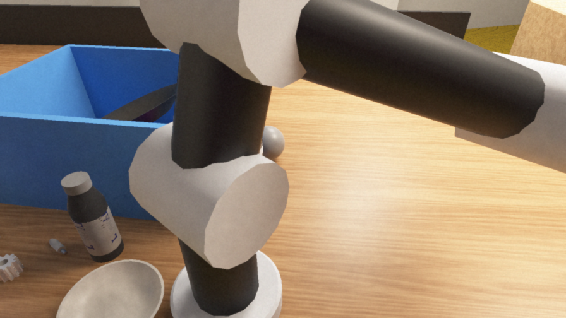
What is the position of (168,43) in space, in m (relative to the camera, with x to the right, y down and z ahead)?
(-0.090, -0.091, 0.267)

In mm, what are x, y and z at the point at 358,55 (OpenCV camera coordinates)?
(56, -77, 252)

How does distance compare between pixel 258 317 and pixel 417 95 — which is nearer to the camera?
pixel 417 95

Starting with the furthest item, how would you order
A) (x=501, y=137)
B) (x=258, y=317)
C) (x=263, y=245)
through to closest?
1. (x=258, y=317)
2. (x=501, y=137)
3. (x=263, y=245)

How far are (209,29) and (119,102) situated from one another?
63.5 centimetres

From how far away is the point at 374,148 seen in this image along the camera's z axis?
69.0 centimetres

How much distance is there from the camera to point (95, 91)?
0.75m

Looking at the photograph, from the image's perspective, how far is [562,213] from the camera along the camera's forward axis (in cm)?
53.7

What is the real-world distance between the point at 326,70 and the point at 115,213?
0.43 meters

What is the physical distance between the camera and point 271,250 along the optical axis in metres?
0.48

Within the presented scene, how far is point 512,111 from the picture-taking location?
0.30 meters

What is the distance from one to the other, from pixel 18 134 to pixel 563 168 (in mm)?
648

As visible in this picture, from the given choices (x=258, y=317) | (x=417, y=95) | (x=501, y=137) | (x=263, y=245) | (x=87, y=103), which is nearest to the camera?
(x=417, y=95)

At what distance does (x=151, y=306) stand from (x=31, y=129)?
0.943 ft

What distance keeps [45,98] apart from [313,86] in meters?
0.62

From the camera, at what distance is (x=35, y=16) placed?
3.940 feet

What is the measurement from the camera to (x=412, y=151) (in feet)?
2.24

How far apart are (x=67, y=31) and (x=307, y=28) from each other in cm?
131.9

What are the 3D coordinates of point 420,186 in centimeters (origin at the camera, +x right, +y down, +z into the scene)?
(24.0, 4.8, 59.3)

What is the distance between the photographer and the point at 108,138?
44.6cm

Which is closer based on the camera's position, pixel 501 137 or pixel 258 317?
pixel 501 137

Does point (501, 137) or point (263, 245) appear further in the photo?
point (501, 137)

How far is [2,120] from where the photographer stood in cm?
45.6
